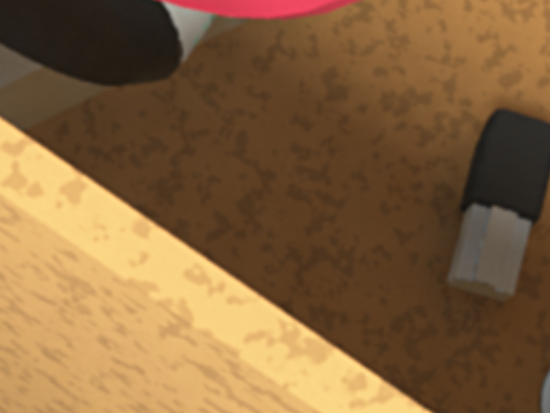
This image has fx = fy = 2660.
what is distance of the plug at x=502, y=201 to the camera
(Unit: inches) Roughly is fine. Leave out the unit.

20

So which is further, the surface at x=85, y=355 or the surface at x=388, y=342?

surface at x=388, y=342

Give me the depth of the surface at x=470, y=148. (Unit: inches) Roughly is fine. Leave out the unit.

20

